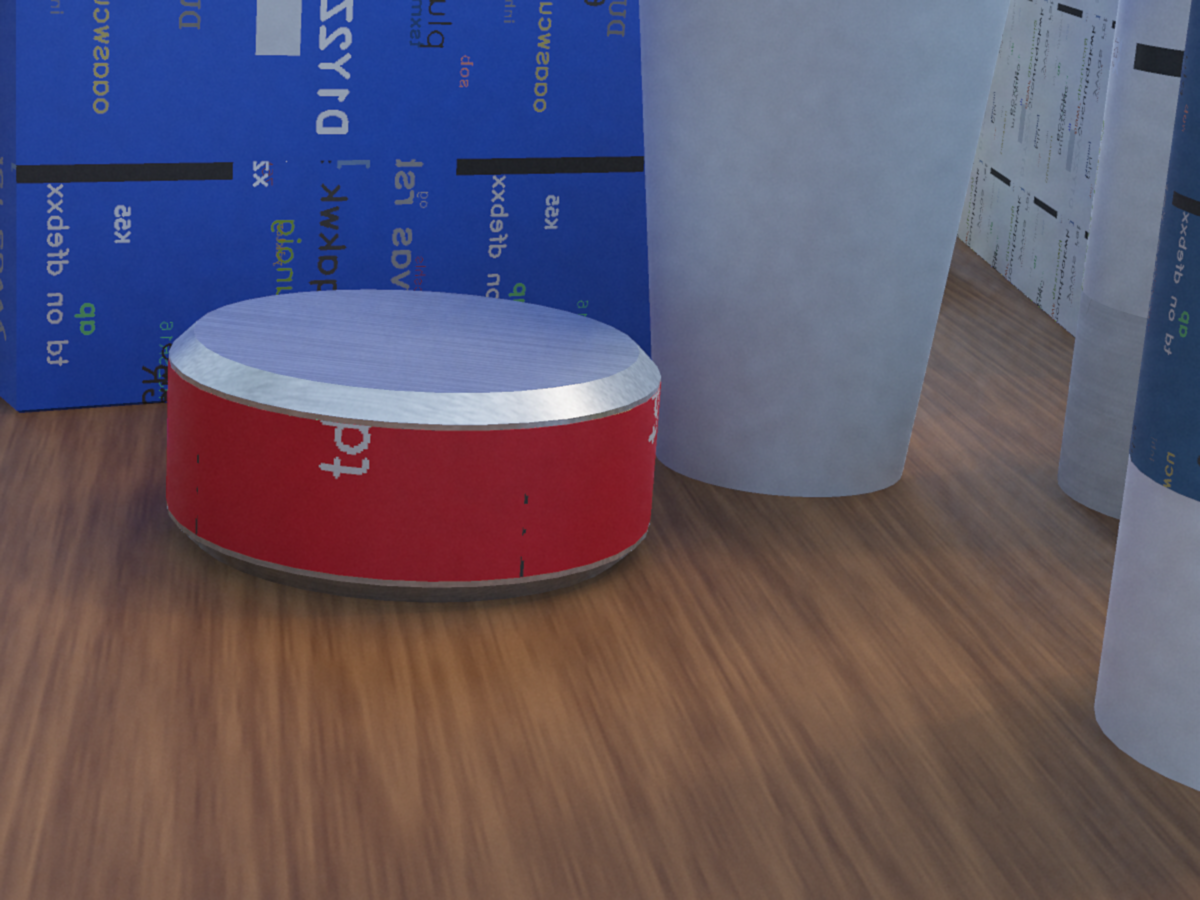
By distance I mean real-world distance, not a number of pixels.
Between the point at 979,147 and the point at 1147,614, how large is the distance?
16.25 inches

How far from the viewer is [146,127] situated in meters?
0.448

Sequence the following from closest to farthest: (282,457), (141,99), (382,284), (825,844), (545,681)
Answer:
(825,844), (545,681), (282,457), (141,99), (382,284)

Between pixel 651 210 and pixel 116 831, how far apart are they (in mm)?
200

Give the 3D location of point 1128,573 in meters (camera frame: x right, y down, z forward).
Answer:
(0.076, 0.018, 0.319)

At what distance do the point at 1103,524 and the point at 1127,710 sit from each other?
0.114m

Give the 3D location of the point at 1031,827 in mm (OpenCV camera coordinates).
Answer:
(57, 50, 294)

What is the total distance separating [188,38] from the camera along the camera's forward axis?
448 mm

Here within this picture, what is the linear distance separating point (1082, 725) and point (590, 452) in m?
0.090

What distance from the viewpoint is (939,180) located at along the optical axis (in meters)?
0.419

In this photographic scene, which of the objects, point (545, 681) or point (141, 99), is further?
point (141, 99)

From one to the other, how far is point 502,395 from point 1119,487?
5.55 inches

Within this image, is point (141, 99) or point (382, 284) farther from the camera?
point (382, 284)

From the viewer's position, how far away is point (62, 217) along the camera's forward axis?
0.445 metres

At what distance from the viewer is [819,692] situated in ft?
1.098

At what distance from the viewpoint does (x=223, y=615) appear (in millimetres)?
349

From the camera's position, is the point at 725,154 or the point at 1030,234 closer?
the point at 725,154

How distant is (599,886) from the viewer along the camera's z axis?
0.882 feet

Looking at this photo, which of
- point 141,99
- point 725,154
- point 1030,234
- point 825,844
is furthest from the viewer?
point 1030,234

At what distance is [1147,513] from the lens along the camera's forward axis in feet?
1.029

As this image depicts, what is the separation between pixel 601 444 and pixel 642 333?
0.524ft

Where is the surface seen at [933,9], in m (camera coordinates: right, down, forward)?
(0.060, -0.079, 0.402)

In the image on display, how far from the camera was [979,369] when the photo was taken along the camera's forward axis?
0.550 meters
